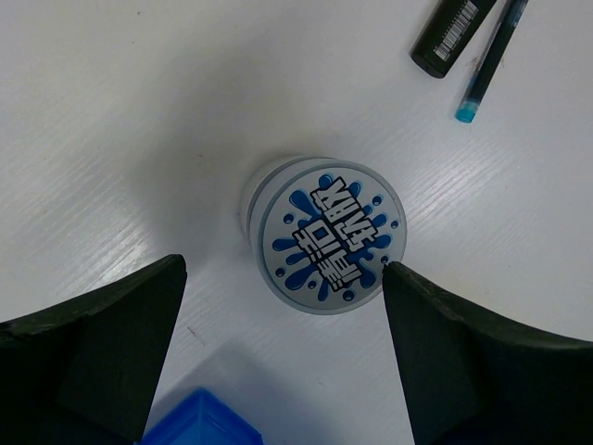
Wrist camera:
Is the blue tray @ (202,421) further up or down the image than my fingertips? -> down
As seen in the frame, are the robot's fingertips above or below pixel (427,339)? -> above
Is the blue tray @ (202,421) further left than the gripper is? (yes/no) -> yes
